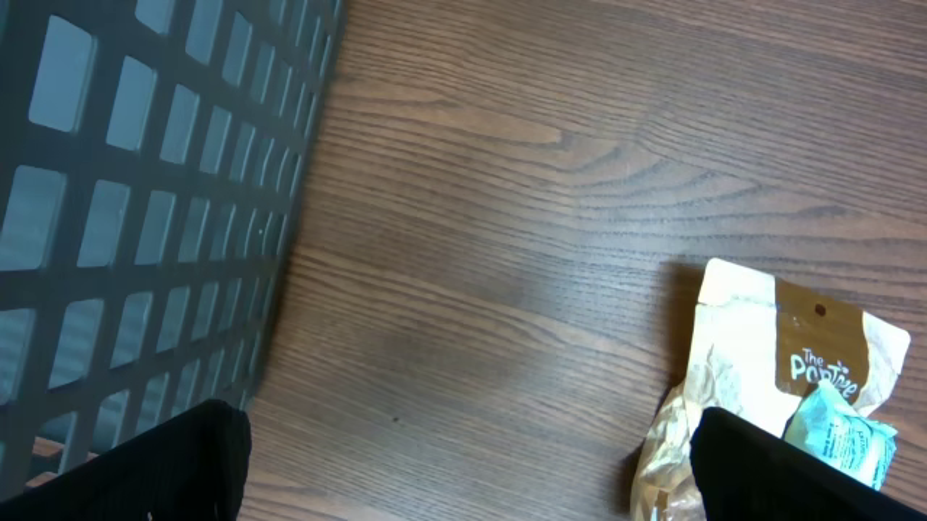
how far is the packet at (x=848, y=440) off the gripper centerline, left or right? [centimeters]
19.5 to the right
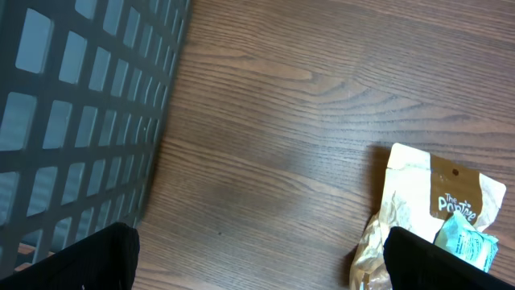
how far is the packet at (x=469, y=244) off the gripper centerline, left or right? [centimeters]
19.4 to the right
